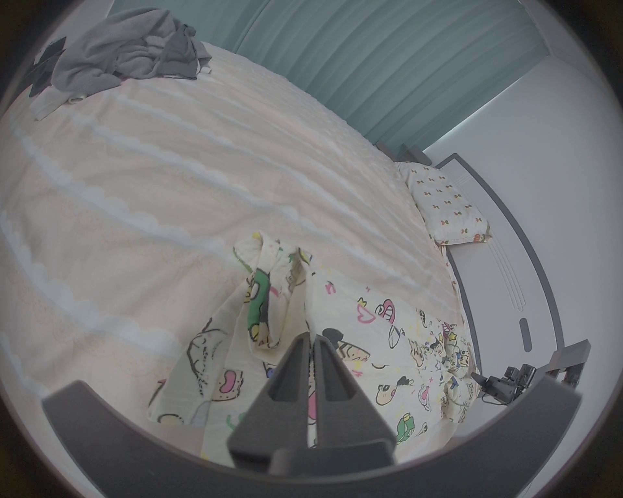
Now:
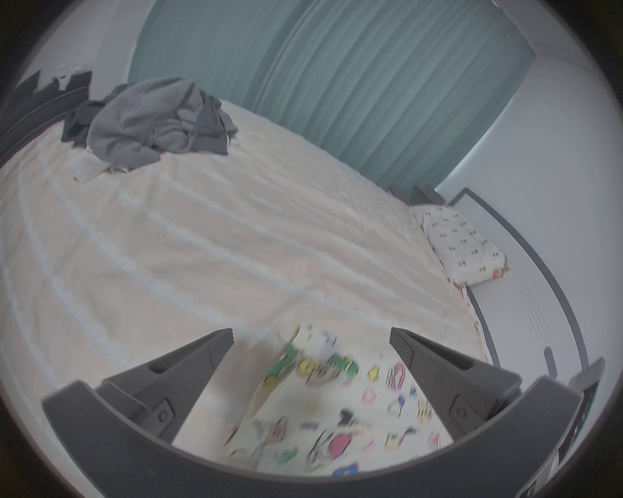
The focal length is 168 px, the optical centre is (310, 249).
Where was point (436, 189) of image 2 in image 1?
[424, 150]
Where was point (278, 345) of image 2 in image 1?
[234, 262]
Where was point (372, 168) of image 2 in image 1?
[358, 119]
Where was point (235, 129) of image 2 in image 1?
[207, 56]
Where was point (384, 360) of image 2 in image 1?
[372, 294]
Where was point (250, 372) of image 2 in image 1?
[189, 298]
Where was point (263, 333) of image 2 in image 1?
[212, 247]
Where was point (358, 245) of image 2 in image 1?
[339, 177]
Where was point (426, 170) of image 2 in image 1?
[416, 129]
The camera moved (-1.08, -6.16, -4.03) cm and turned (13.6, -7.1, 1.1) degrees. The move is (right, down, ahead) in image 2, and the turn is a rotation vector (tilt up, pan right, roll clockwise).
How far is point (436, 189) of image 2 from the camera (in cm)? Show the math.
In image 1: (424, 150)
Lens distortion: too large to triangulate
Depth ≈ 129.3 cm
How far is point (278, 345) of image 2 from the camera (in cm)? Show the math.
In image 1: (234, 262)
Lens distortion: too large to triangulate
Depth ≈ 16.4 cm
